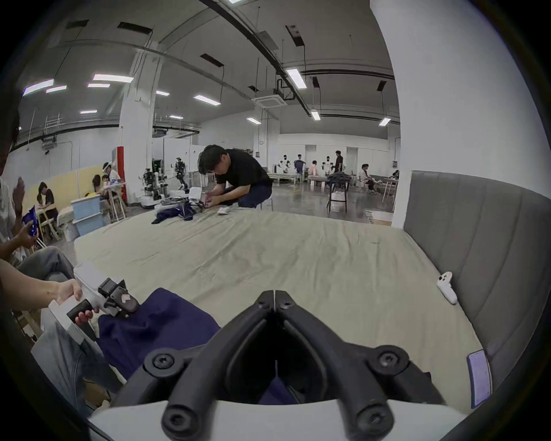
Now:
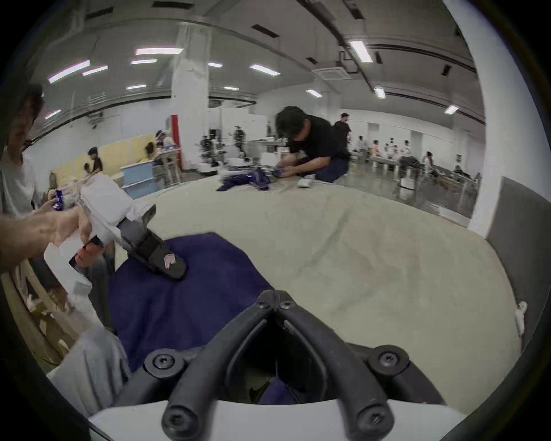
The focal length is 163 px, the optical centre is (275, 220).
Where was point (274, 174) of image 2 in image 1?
[199, 205]
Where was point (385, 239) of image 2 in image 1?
[272, 246]
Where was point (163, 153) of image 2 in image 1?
[109, 187]
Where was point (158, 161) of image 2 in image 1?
[105, 195]
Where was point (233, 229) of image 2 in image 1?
[159, 251]
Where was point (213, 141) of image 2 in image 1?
[156, 174]
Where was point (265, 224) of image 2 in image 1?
[181, 246]
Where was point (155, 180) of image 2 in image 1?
[101, 215]
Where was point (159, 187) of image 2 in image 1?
[106, 222]
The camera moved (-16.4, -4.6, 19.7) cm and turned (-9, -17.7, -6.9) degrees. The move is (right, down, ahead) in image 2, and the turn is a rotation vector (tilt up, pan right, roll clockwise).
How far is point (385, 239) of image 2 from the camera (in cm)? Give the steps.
Match in image 1: (272, 246)
Lens distortion: too large to triangulate
Depth: about 43.8 cm
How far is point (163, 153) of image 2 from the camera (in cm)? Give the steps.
Match in image 1: (109, 187)
Lens distortion: too large to triangulate
Depth: about 236.1 cm
